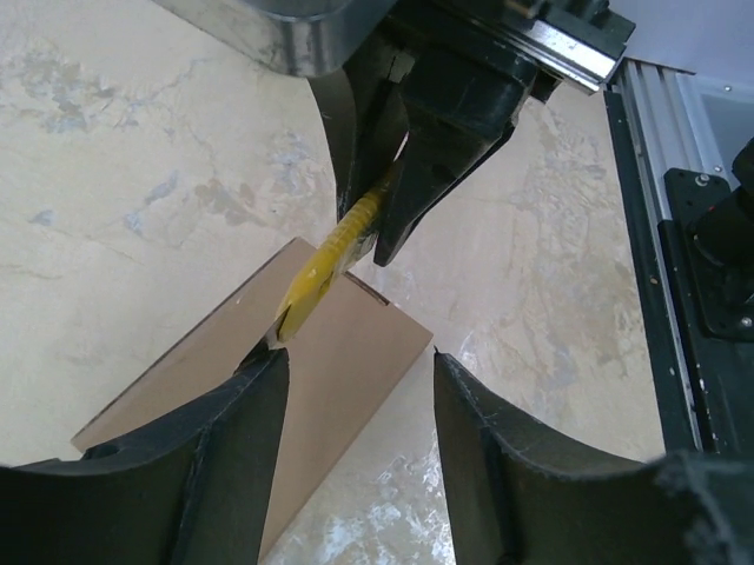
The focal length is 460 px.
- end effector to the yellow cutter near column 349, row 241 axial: 3.7 centimetres.
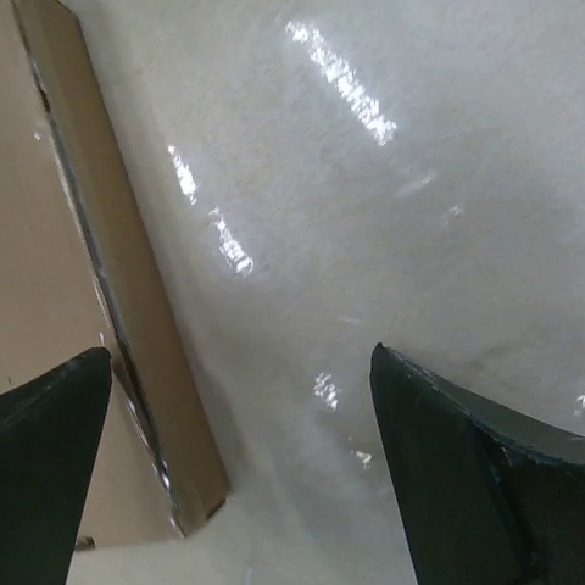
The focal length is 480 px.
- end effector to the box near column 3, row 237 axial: 4.6 centimetres.
